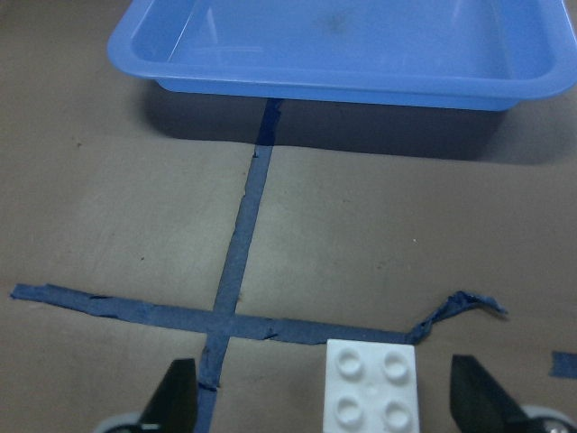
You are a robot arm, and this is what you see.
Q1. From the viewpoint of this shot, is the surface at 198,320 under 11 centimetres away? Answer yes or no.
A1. no

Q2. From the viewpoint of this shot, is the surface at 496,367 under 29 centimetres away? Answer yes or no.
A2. yes

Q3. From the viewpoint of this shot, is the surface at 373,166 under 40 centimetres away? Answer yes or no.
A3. yes

